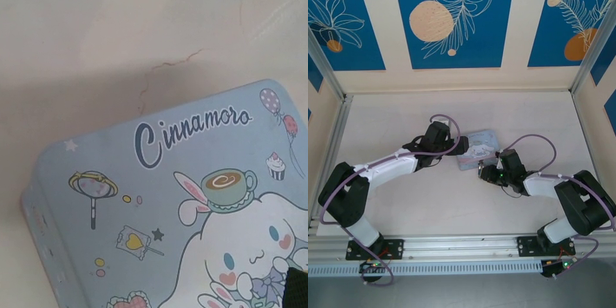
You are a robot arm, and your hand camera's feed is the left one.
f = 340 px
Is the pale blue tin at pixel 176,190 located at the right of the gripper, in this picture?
Yep
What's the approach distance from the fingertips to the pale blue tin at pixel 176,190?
3.1 inches ahead.
